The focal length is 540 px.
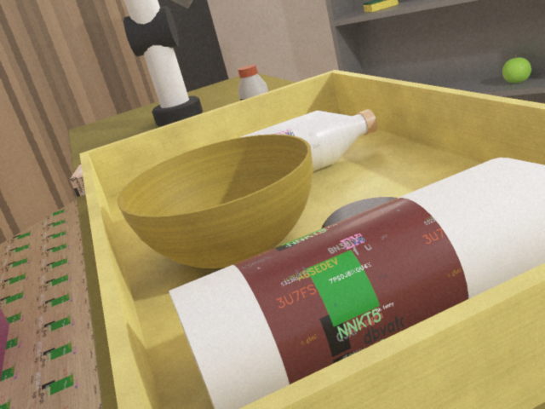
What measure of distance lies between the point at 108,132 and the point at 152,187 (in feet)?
2.320

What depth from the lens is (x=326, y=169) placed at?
2.165ft

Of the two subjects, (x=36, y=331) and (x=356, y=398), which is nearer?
(x=356, y=398)

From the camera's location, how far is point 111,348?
11.57 inches

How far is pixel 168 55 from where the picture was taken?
3.527 feet

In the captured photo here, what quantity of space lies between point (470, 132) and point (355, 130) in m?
0.141

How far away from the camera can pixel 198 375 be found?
0.368 meters

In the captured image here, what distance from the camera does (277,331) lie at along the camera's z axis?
278 millimetres

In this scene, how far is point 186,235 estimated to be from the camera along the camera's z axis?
43.1cm

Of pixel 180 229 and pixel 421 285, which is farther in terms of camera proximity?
pixel 180 229

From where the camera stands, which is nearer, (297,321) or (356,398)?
(356,398)

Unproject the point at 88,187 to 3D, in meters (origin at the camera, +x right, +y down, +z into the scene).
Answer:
(-0.199, -0.019, 0.584)

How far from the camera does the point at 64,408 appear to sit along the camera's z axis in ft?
5.680

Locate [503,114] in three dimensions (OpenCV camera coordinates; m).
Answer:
(0.220, -0.085, 0.511)

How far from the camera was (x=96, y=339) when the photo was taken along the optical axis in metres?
0.445

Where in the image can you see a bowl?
(217, 185)

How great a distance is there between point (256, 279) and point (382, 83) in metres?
0.474

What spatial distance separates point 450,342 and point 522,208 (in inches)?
4.56
